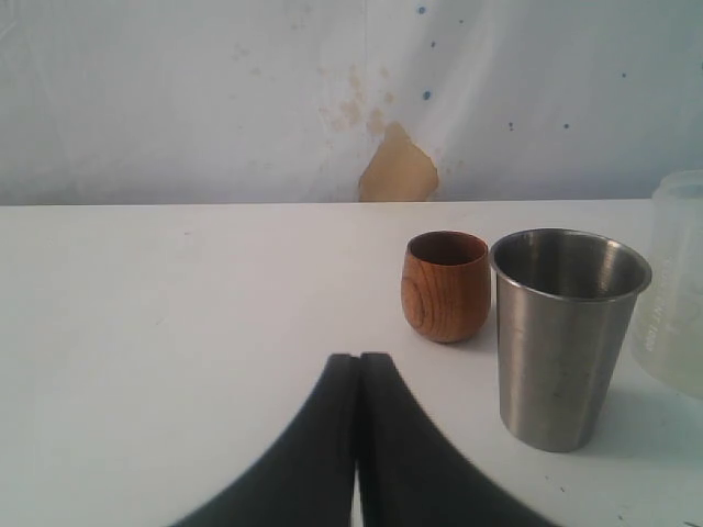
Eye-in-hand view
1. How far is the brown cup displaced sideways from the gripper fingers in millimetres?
right: 70
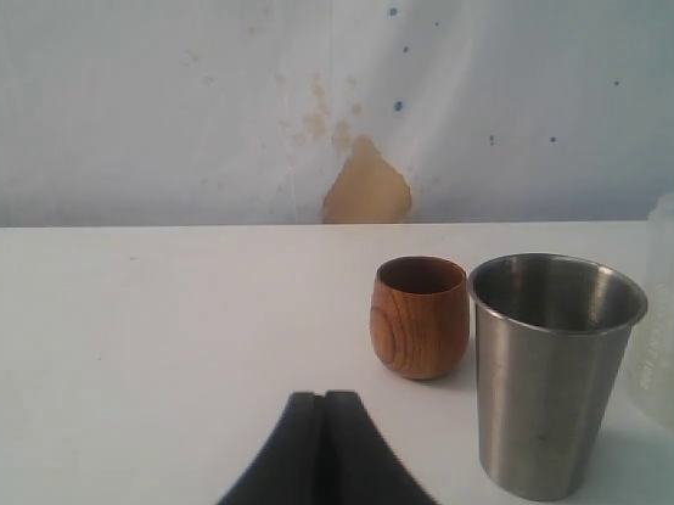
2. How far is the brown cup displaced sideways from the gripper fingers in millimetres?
right: 70
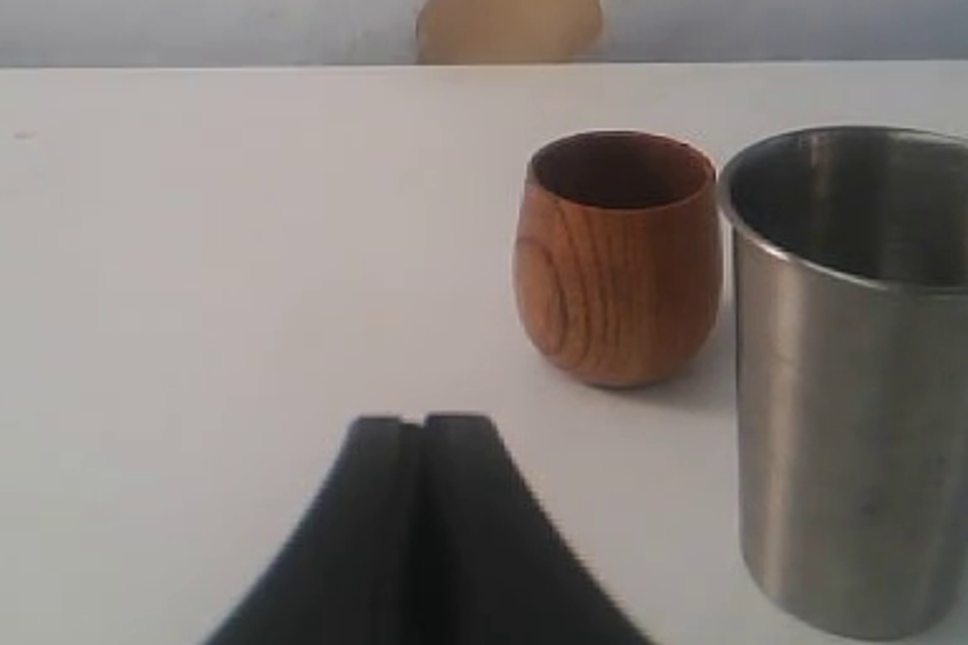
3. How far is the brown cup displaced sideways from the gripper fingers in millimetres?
right: 70
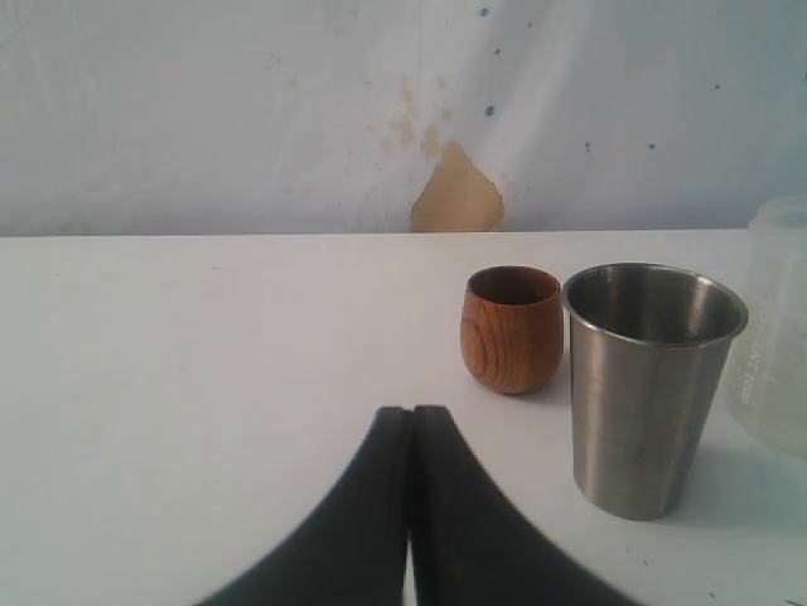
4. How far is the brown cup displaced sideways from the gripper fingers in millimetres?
right: 70
